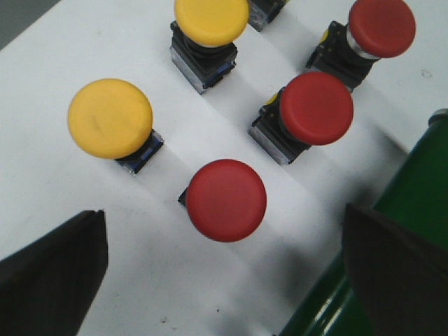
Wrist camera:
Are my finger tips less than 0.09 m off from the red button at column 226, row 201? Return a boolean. True
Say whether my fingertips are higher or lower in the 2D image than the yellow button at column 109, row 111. Lower
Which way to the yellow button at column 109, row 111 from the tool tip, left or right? left
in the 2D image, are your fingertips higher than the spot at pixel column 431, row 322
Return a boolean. True
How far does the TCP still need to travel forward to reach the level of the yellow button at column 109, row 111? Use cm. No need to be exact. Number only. 6
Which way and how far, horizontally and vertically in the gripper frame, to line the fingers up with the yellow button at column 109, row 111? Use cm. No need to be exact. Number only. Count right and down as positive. [-5, -3]
